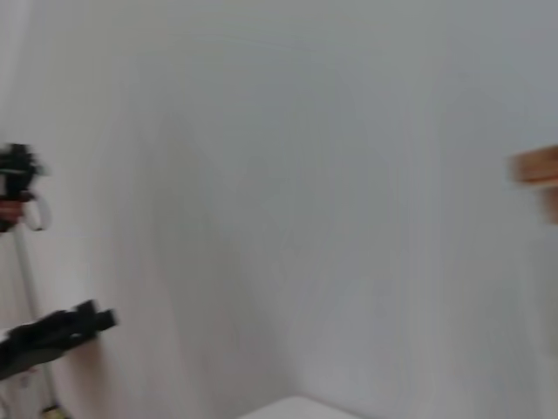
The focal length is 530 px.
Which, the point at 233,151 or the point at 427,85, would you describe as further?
the point at 233,151

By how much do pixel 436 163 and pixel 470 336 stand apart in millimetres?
138

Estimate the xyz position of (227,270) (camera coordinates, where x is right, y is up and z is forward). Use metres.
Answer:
(-0.071, -0.074, 0.662)

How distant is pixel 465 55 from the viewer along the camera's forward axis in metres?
0.387

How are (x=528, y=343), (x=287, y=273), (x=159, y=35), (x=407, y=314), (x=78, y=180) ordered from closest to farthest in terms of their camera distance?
(x=528, y=343), (x=407, y=314), (x=287, y=273), (x=159, y=35), (x=78, y=180)

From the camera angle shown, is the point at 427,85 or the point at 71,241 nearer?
the point at 427,85

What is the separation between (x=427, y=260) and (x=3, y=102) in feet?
3.875

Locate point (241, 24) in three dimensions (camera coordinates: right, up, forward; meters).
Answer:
(-0.046, 0.200, 0.570)

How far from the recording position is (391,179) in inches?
17.80

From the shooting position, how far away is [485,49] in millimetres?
375

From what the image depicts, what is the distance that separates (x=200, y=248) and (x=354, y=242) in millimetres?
275

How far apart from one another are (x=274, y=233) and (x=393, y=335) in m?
0.176

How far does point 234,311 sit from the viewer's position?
664mm

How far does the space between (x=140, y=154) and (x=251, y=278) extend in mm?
287

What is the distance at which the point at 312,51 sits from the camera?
500 millimetres

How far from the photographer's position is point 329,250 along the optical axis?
0.522 metres

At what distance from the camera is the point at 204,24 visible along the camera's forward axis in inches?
24.41

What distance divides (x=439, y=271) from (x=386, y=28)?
20.3 cm

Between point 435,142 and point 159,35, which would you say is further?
point 159,35

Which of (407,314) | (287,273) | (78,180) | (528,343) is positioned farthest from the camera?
(78,180)

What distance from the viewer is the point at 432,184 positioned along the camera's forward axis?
1.385 ft

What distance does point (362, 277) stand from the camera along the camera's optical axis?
494 millimetres

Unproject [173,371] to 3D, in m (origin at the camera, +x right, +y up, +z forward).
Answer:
(-0.169, -0.244, 0.809)
